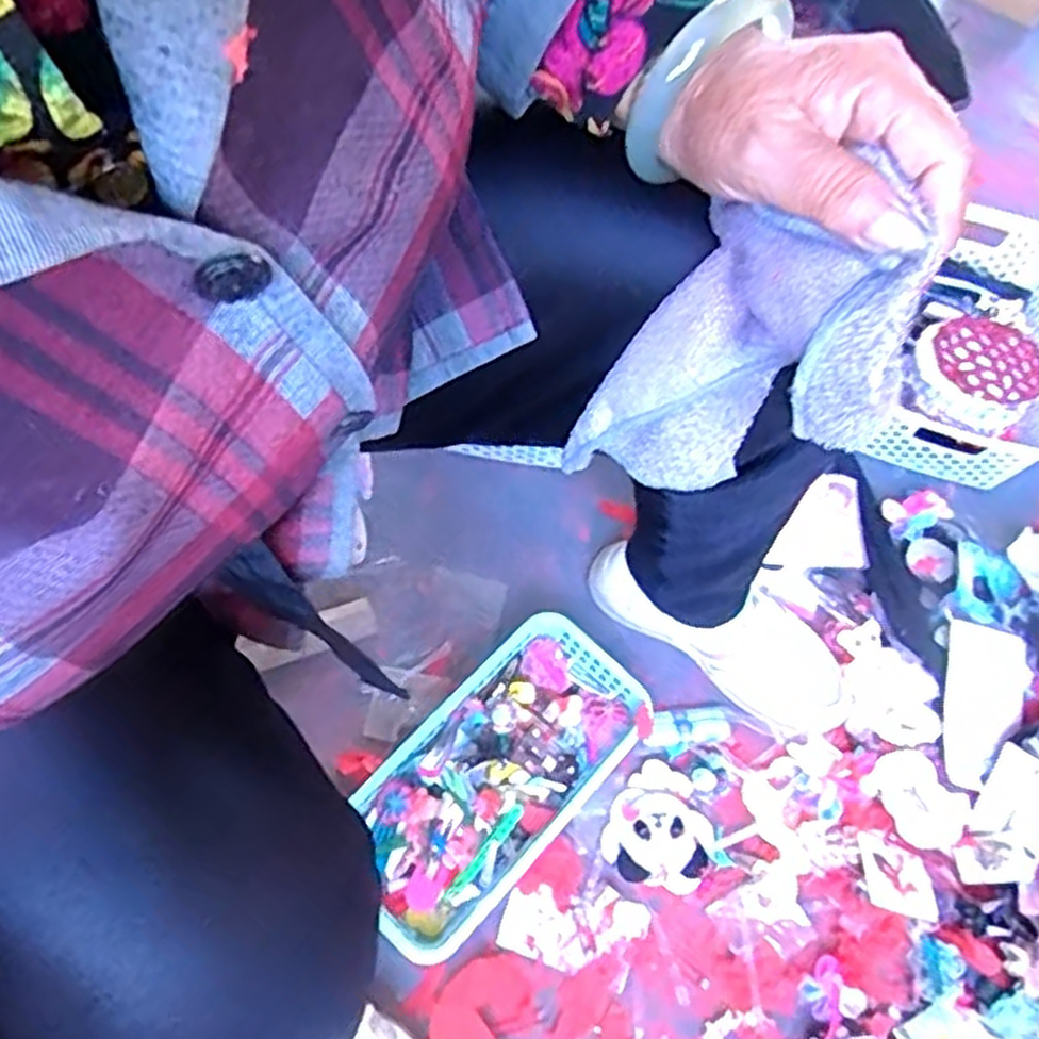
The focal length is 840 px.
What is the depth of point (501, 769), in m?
0.643
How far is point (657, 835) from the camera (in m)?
0.662
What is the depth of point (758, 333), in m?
0.313
